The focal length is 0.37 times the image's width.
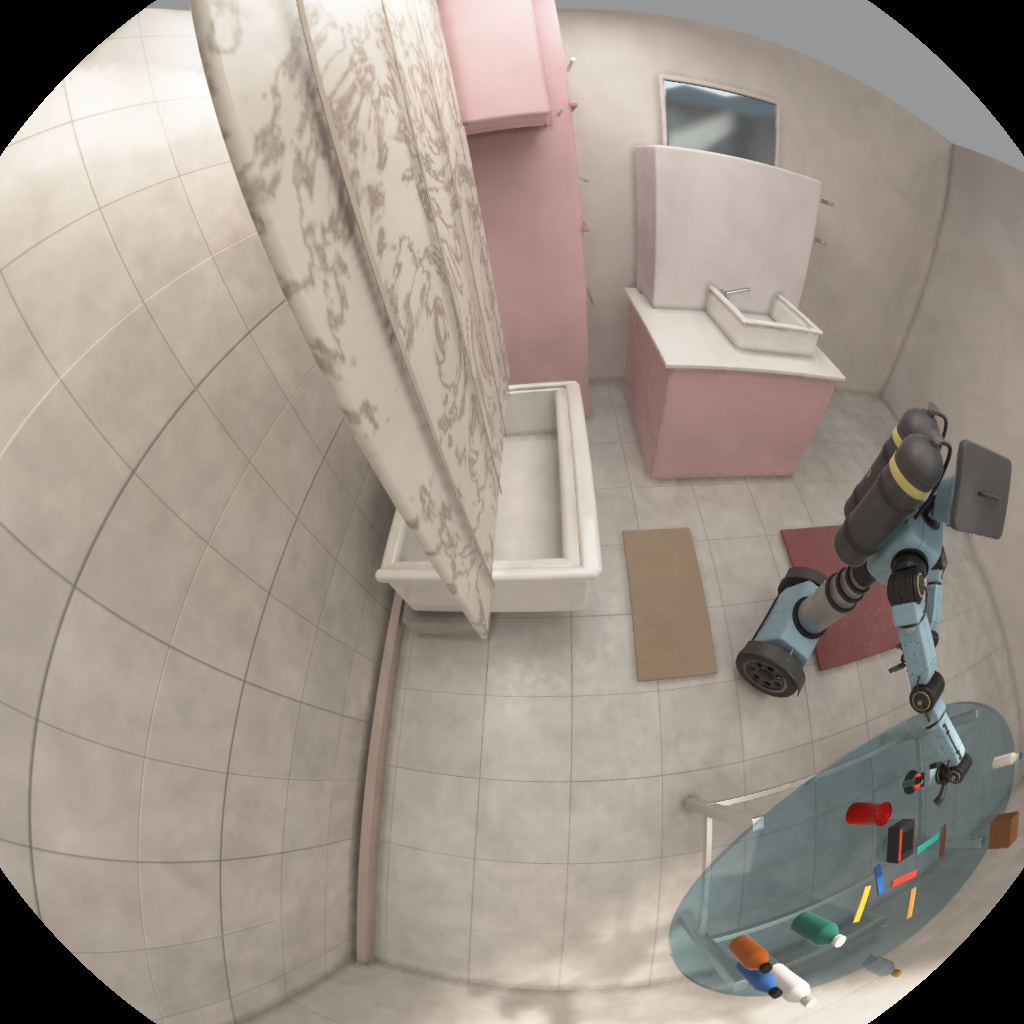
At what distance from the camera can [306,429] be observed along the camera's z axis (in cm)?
125.7

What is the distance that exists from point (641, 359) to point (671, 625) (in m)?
1.568

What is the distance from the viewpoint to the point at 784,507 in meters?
1.945

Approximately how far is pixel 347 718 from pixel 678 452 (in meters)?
2.181

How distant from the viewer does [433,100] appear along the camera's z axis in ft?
1.763

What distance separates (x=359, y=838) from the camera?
3.860ft

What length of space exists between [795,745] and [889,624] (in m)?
0.979

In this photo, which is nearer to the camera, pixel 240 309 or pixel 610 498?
pixel 240 309

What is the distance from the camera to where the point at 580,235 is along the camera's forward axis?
61.88 inches

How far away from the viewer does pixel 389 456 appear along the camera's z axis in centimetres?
49.0

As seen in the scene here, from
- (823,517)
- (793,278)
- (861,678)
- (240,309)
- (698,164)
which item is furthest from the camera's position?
(823,517)

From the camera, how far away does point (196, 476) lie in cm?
75.0

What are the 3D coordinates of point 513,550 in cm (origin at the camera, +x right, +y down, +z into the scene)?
(0.7, 18.0, 175.5)

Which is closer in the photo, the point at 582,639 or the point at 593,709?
the point at 593,709

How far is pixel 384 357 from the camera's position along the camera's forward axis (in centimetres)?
46.9

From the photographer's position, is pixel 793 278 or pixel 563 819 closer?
pixel 563 819

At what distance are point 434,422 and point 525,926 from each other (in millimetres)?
1955

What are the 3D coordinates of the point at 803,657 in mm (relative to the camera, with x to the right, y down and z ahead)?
(1183, 591, 1124)

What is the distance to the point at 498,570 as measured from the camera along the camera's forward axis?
1.318 meters

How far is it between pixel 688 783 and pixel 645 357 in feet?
7.364

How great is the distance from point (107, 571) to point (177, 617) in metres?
0.236

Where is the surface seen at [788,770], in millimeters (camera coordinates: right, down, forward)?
(1279, 1196, 1108)

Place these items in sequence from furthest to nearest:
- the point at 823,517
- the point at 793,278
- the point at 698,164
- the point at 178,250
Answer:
the point at 823,517 → the point at 793,278 → the point at 698,164 → the point at 178,250
